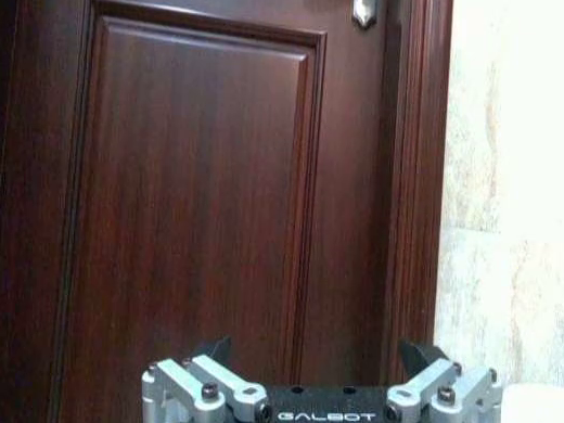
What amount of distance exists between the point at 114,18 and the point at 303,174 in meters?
0.41

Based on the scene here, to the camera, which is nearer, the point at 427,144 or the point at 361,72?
the point at 427,144

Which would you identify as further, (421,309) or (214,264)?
(214,264)

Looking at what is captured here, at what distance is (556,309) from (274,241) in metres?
0.48

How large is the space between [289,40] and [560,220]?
53.0 centimetres

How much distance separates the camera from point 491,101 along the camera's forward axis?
0.57 metres

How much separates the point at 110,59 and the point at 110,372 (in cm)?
42.4

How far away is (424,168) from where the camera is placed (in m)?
0.55

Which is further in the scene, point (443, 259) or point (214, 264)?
point (214, 264)

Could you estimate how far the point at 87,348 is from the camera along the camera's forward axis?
626mm

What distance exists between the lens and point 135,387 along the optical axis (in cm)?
62.2

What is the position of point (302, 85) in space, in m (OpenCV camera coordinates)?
(0.041, -0.179, 0.672)

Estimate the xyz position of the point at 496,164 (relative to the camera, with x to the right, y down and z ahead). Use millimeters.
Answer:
(357, -59, 567)

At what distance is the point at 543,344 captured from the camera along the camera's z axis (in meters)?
0.54

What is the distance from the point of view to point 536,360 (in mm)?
541

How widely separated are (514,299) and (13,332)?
2.791ft

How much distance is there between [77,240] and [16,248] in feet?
0.33

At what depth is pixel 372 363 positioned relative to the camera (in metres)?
0.58

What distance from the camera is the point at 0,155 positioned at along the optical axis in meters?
0.63

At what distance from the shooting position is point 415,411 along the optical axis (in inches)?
4.51

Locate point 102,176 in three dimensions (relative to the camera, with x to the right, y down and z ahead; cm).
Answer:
(-32.0, -4.7, 64.9)
